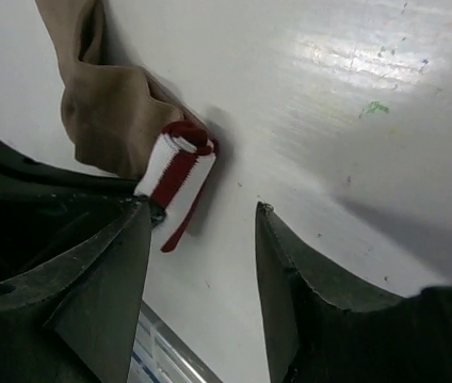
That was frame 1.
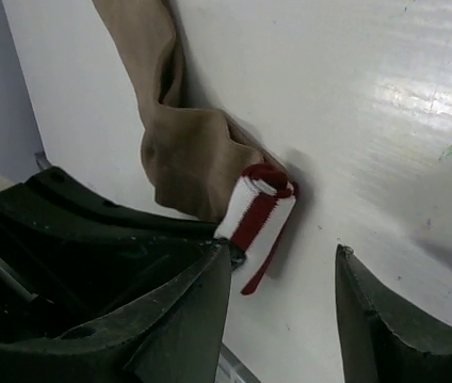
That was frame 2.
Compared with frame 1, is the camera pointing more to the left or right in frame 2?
Left
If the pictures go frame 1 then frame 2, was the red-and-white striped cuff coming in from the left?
Yes
